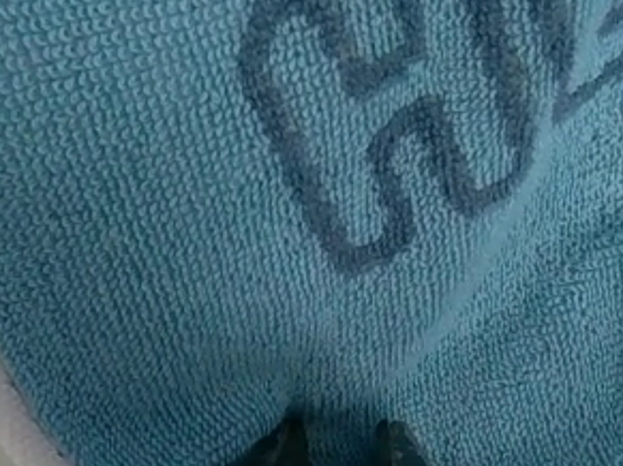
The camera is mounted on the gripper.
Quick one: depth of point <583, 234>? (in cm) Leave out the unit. 14.3
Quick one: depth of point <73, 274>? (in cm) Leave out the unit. 11.0
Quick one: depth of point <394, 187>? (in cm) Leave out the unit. 12.1
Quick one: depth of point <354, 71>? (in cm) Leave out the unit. 11.2
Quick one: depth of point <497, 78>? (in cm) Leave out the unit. 11.8
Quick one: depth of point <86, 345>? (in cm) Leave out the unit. 11.5
